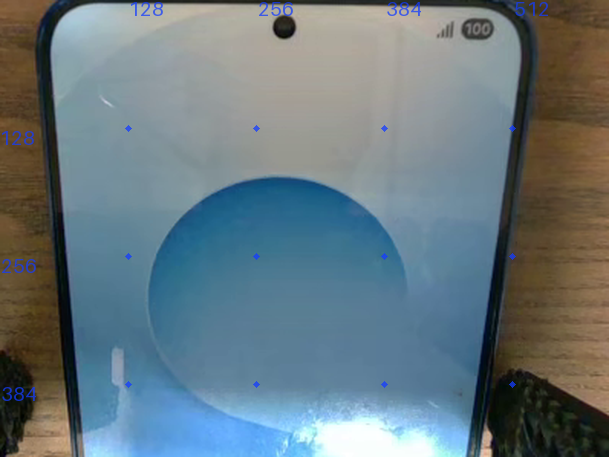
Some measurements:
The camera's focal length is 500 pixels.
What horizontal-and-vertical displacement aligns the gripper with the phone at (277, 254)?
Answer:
0.4 cm to the right and 3.1 cm up in the gripper frame.
